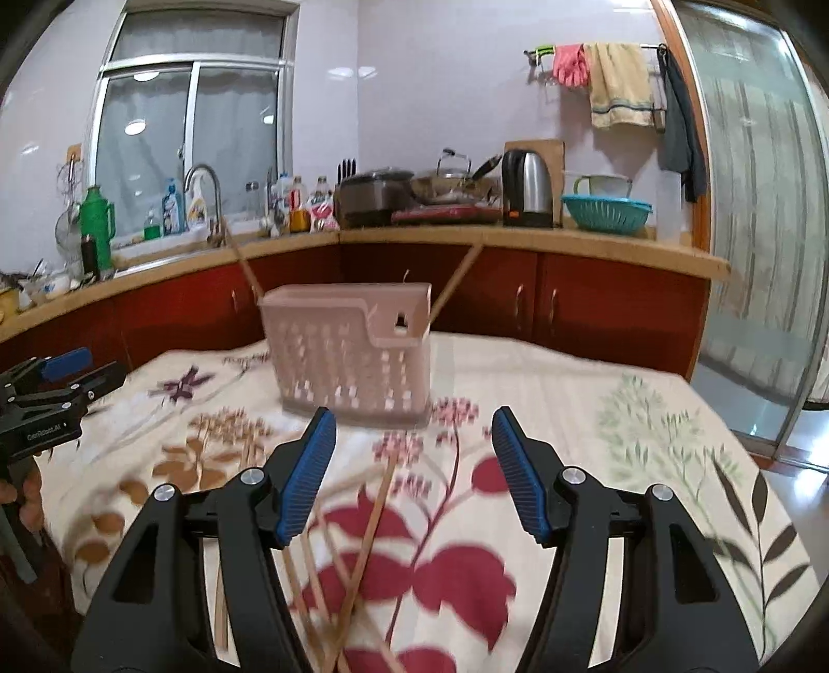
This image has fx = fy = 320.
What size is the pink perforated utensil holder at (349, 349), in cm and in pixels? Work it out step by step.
Real span ~ 15.7 cm
Edges: (345, 283), (345, 422)
Span in pixels = 422 - 283 = 139 px
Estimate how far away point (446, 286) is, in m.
0.817
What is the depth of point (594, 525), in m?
0.055
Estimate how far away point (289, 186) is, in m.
1.298
